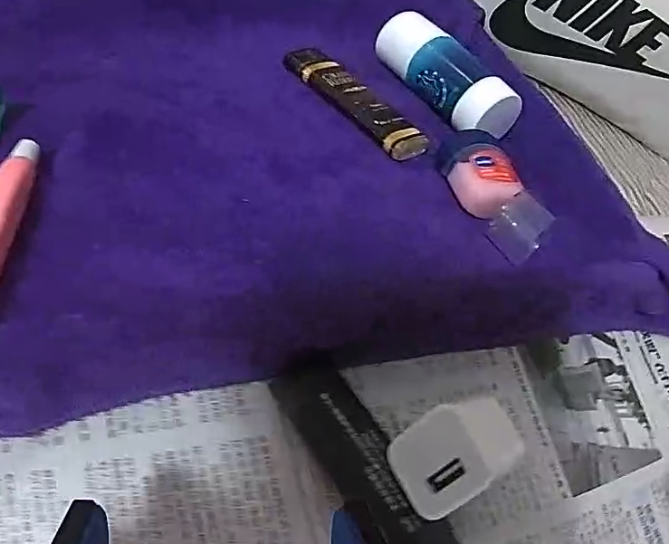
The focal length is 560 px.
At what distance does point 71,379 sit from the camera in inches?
5.13

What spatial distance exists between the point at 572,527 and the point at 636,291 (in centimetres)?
9.6

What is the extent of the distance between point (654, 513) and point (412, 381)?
118mm

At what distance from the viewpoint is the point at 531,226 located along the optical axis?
0.696 ft

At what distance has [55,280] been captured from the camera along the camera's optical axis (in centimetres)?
16.4

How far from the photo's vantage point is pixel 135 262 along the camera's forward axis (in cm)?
17.6

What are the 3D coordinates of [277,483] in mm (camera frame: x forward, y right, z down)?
(151, -15, 60)

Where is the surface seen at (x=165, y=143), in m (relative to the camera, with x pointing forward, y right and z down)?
(0.214, -0.066, -0.054)

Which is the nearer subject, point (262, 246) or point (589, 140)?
point (262, 246)

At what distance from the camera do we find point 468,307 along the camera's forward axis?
17.3 centimetres

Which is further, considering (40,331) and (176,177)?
(176,177)

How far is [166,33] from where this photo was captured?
257 millimetres

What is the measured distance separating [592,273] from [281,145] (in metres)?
0.132

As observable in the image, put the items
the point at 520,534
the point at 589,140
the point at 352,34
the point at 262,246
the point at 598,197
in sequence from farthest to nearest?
the point at 589,140 > the point at 352,34 > the point at 598,197 > the point at 262,246 > the point at 520,534

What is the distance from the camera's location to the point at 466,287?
165 mm

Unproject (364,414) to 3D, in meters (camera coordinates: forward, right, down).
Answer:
(0.160, 0.009, 0.041)

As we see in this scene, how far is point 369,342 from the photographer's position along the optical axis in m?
0.169

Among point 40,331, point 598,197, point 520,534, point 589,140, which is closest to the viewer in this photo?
point 40,331

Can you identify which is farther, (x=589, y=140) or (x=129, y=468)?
(x=589, y=140)

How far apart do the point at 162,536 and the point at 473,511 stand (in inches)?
3.83

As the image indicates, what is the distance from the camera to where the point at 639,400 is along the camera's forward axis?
0.699 feet

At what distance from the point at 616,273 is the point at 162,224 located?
0.554 ft

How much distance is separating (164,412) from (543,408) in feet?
0.448
